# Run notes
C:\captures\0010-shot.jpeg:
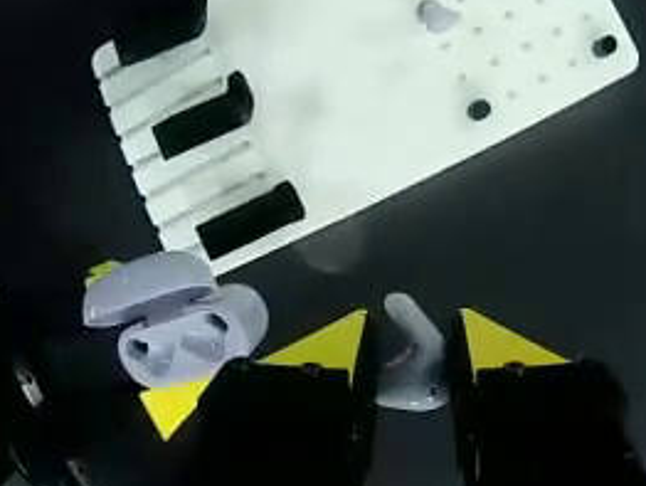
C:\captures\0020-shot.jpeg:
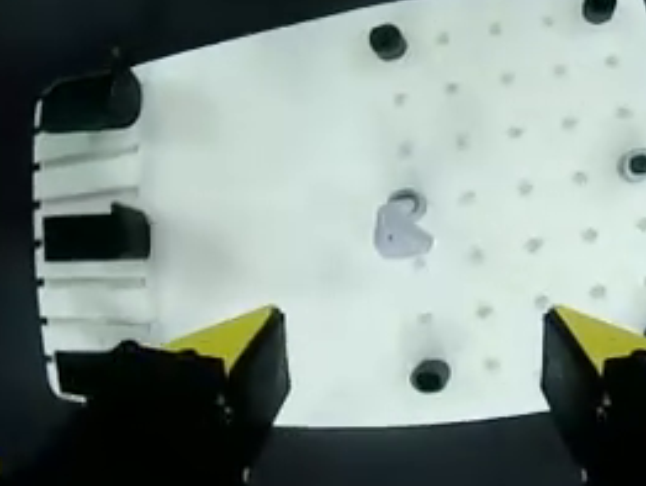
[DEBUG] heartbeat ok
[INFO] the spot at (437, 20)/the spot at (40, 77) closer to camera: spot at (437, 20)
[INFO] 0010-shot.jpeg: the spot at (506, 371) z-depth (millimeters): 86
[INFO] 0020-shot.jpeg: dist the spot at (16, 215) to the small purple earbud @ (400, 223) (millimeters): 232
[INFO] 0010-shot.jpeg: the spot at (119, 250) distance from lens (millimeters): 322
